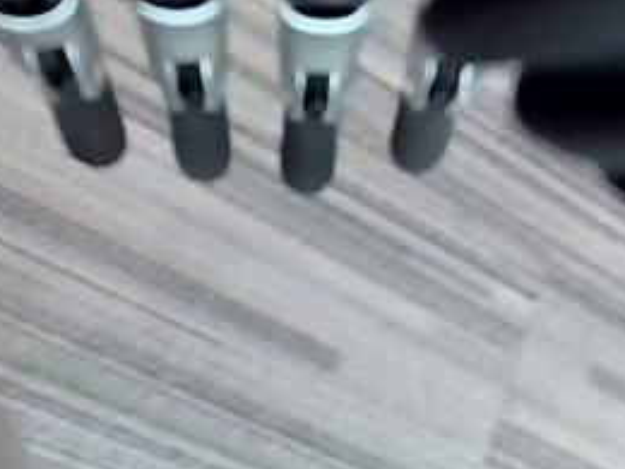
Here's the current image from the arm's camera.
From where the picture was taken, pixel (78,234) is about 59cm away.
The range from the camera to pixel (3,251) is 57cm.
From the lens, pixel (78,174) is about 60cm away.
